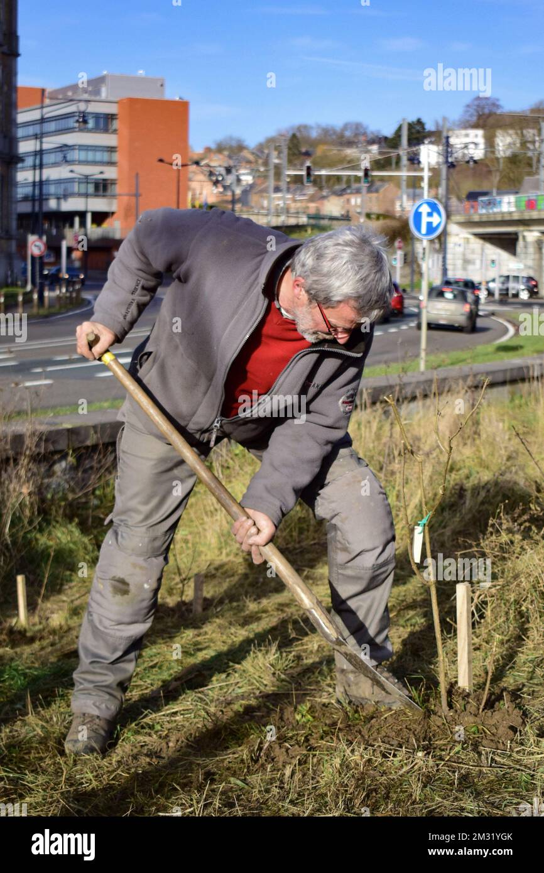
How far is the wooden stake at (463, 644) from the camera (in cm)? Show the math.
Edges: (463, 582), (465, 691)
Actual span ≈ 36.0 cm
Apparent span = √((465 − 463)² + (691 − 582)²) = 109 px
Focal length ≈ 980 px
Distance from the camera = focal length × actual span ÷ apparent span = 980 × 36.0 ÷ 109 = 323.7 cm
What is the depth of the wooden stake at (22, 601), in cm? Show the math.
Edges: (20, 574), (23, 627)
Actual span ≈ 24.6 cm
Apparent span = √((23 − 20)² + (627 − 574)²) = 53 px
Distance from the camera = focal length × actual span ÷ apparent span = 980 × 24.6 ÷ 53 = 454.9 cm
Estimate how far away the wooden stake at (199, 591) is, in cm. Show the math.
Edges: (199, 573), (197, 615)
Actual span ≈ 19.8 cm
Apparent span = √((199 − 197)² + (615 − 573)²) = 42 px
Distance from the camera = focal length × actual span ÷ apparent span = 980 × 19.8 ÷ 42 = 462.0 cm
